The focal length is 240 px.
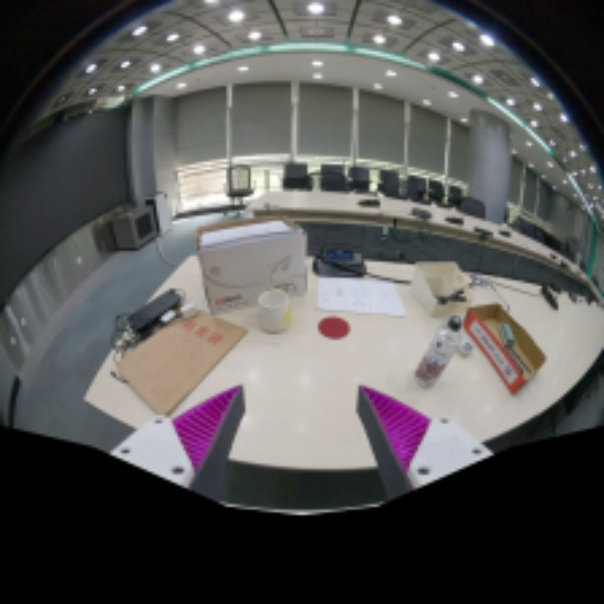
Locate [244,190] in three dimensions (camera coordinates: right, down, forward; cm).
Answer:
(-113.8, -211.8, 406.4)

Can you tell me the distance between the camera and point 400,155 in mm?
4546

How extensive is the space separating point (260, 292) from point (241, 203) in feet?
14.37

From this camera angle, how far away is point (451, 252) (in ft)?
9.78

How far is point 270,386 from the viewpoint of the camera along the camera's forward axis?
1.648 ft

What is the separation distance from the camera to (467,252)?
2865 millimetres

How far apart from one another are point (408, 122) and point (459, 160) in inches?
78.12

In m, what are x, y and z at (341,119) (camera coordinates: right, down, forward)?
(0.829, -3.987, 3.992)

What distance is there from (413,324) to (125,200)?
4703mm

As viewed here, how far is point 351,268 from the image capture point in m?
0.90

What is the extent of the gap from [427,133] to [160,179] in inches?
247.14

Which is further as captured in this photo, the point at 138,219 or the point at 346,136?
the point at 346,136

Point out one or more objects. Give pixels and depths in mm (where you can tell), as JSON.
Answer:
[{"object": "white box", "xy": [252, 265], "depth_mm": 657}, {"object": "white cup", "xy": [273, 311], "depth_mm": 603}, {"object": "orange-edged box", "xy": [502, 343]}, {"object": "brown board", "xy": [179, 357], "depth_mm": 548}, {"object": "red disc", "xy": [335, 327], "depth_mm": 669}, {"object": "bottle", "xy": [438, 354], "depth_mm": 434}]

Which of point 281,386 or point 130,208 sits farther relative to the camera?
point 130,208

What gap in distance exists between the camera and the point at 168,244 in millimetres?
3281

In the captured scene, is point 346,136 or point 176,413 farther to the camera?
point 346,136

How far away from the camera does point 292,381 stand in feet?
1.70

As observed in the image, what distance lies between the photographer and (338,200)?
2169mm
